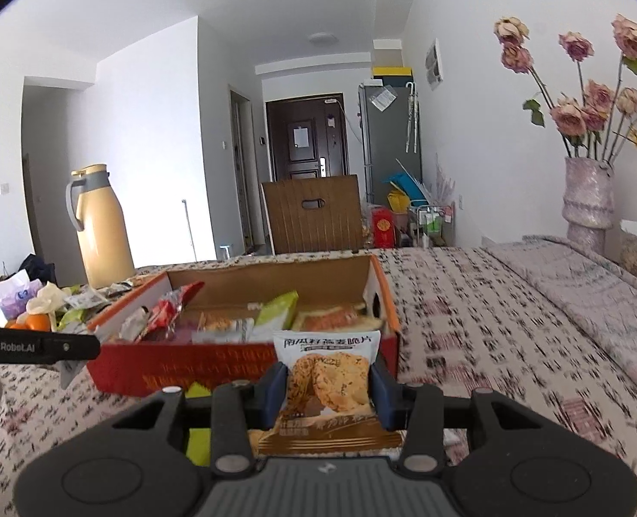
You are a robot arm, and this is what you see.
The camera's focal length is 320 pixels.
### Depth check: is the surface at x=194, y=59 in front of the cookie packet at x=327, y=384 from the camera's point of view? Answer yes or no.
No.

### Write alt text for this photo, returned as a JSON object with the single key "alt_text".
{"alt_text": "A black gripper holding a packaged snack in front of an open box of snacks on a table with a patterned cloth, with a vase of pink flowers and a door beyond."}

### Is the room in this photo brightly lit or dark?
The room is brightly lit.

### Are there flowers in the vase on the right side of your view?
Yes, the vase has pink flowers in it.

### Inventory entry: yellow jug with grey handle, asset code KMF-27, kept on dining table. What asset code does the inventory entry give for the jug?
The asset code given for the jug is KMF-27.

